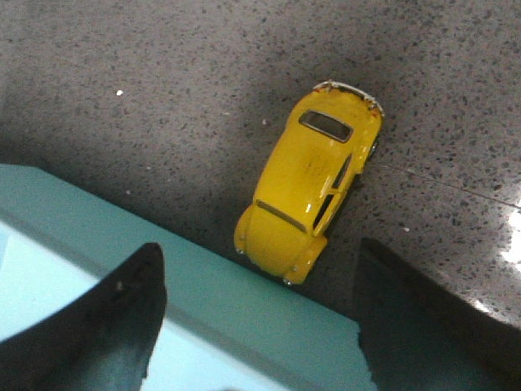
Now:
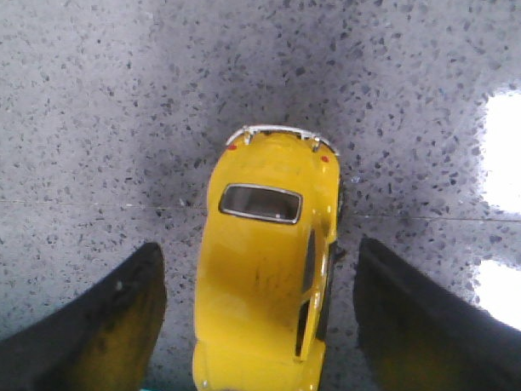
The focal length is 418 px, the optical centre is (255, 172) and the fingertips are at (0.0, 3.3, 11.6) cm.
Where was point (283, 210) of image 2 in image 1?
[338, 133]
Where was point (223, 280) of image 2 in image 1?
[287, 161]
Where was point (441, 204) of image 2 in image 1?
[437, 171]
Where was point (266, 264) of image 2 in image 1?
[318, 159]
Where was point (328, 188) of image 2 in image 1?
[369, 134]
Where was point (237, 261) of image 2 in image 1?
[300, 153]
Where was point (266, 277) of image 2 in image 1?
[315, 167]
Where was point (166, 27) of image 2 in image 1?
[299, 3]
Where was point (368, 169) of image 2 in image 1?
[398, 136]
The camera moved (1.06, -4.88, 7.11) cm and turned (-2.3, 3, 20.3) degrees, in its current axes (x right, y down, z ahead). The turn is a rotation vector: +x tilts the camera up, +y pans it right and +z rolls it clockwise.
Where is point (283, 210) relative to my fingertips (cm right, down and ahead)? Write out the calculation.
Match in image 1: (338, 133)
Lens distortion: small
Without the rotation = (338, 133) rotated by (2.3, -3, -20.3) degrees = (295, 94)
Parallax in y = 94 − 210 = -116 px
Pixels from centre = 94 − 172 = -78 px
Depth = (focal length × move down − pixels from centre × move ahead) / parallax = (418 × (-4.88) − (-78) × 7.11) / (-116) = (-2039.84 − (-554.58)) / (-116) = -1485.26 / (-116) = 12.8 cm
Right of the camera = (x − centre x) × depth / focal length = (283 − 255) × 12.8 / 418 = 0.9 cm
Down from the camera = (y − centre y) × depth / focal length = (210 − 172) × 12.8 / 418 = 1.2 cm
Offset = (right, down, depth) − fingertips = (0.9, 1.2, 12.8) − (0.0, 3.3, 11.6) = (0.9, -2.1, 1.2) cm
Between the fingers? no
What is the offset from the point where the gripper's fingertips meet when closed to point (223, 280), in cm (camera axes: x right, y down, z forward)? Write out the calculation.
Match in image 1: (287, 161)
Lens distortion: small
Without the rotation = (287, 161) rotated by (2.3, -3, -20.3) degrees = (257, 138)
Parallax in y = 138 − 280 = -142 px
Pixels from centre = 138 − 172 = -34 px
Depth = (focal length × move down − pixels from centre × move ahead) / parallax = (418 × (-4.88) − (-34) × 7.11) / (-142) = (-2039.84 − (-241.74)) / (-142) = -1798.1 / (-142) = 12.7 cm
Right of the camera = (x − centre x) × depth / focal length = (223 − 255) × 12.7 / 418 = -1.0 cm
Down from the camera = (y − centre y) × depth / focal length = (280 − 172) × 12.7 / 418 = 3.3 cm
Offset = (right, down, depth) − fingertips = (-1.0, 3.3, 12.7) − (0.0, 3.3, 11.6) = (-1.0, 0.0, 1.1) cm
Between the fingers? maybe
